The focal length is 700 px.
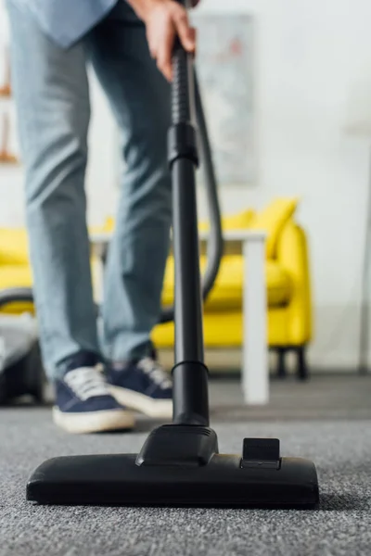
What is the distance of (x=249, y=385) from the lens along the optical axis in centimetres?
183

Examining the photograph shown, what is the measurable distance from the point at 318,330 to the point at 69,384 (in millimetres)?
2925

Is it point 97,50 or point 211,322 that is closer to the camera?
point 97,50

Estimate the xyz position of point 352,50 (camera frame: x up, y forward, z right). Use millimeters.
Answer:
(1297, 3963, 953)

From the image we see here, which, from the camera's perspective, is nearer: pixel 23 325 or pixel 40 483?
pixel 40 483

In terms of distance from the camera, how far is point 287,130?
3934 mm

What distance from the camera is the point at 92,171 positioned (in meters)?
3.96

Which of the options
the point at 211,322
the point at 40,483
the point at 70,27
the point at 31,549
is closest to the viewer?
the point at 31,549

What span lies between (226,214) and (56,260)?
2877 millimetres

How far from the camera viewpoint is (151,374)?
1.22 meters

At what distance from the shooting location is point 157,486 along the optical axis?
20.8 inches

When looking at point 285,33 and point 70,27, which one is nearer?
point 70,27

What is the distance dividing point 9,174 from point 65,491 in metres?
3.66

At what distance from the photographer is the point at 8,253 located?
10.3 ft

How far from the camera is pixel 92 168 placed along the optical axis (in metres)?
3.96

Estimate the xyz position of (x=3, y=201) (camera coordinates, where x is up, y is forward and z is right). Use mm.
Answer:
(437, 3971, -1040)

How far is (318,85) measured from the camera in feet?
13.0

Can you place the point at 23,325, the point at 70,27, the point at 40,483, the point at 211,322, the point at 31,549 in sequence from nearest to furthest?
the point at 31,549
the point at 40,483
the point at 70,27
the point at 23,325
the point at 211,322

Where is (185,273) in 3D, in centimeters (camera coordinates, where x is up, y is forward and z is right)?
(0, 75, 0)

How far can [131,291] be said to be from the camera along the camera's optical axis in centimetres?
124

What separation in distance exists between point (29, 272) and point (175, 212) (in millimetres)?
2143

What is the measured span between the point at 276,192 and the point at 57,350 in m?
2.99

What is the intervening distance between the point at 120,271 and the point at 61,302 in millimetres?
189
